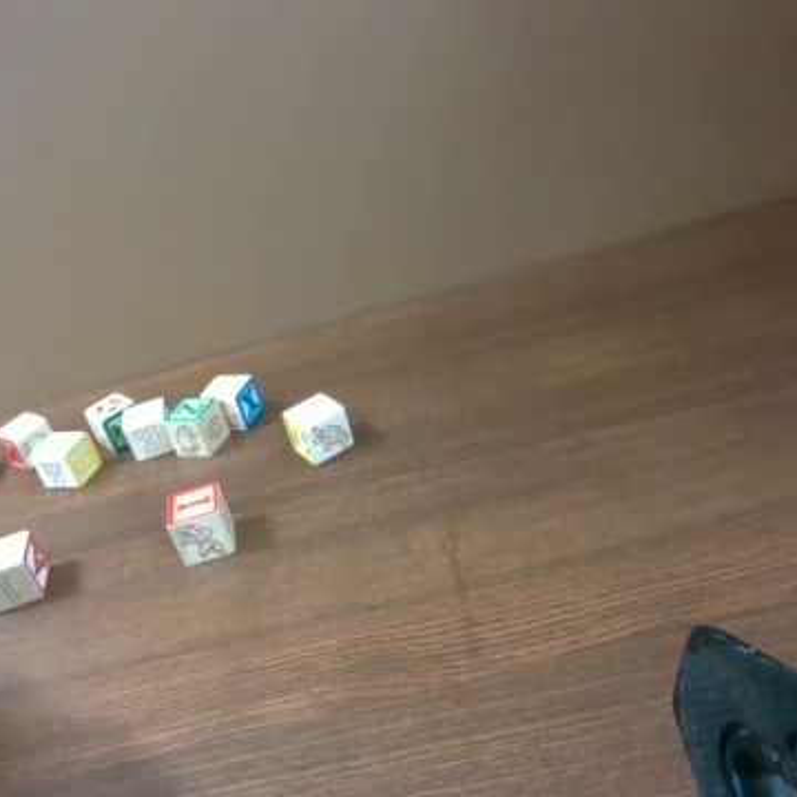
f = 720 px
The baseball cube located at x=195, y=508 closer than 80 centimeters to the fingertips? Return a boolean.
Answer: true
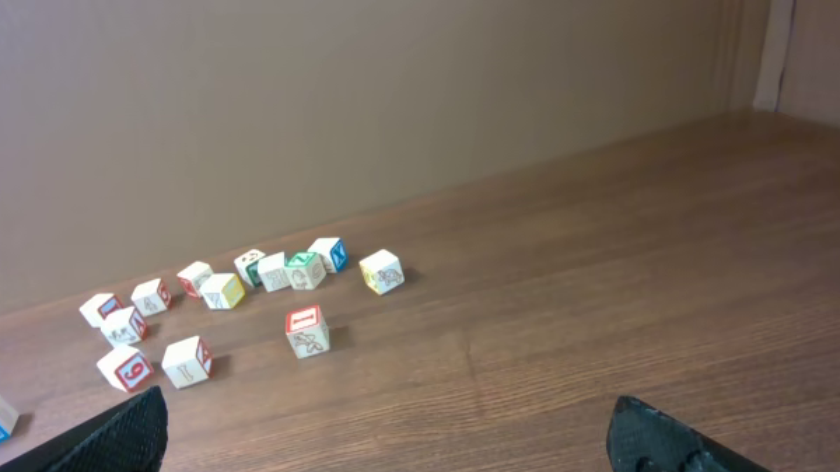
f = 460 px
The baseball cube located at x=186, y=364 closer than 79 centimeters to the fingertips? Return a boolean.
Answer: true
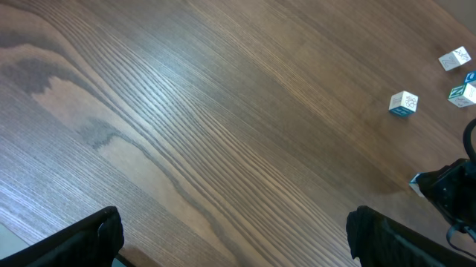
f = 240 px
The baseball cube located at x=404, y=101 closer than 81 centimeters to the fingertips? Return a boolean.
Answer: true
